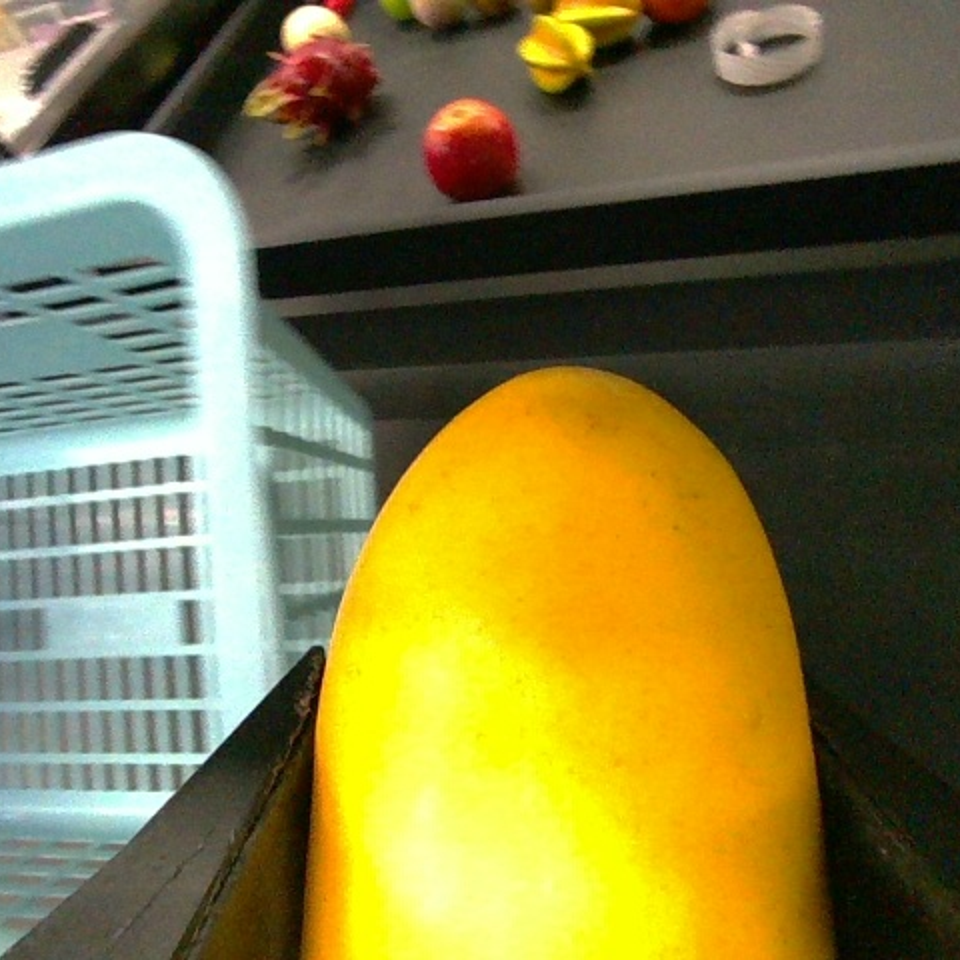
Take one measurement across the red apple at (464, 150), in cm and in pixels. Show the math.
Actual size: about 9.3 cm
Edge pixels: (423, 150), (519, 150)
Apparent size = 519 - 423 = 96 px
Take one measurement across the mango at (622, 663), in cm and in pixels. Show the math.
Actual size: about 4.5 cm
Edge pixels: (329, 663), (801, 663)
Apparent size = 801 - 329 = 472 px
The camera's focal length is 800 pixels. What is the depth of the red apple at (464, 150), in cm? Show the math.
Distance from the camera = focal length * actual size / apparent size = 800 * 9.3 / 96 = 77.5 cm
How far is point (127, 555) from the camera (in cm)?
43.6
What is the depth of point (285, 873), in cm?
7.4
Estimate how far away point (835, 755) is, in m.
0.072
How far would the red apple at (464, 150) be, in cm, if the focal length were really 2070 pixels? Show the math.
Distance from the camera = focal length * actual size / apparent size = 2070 * 9.3 / 96 = 200.5 cm
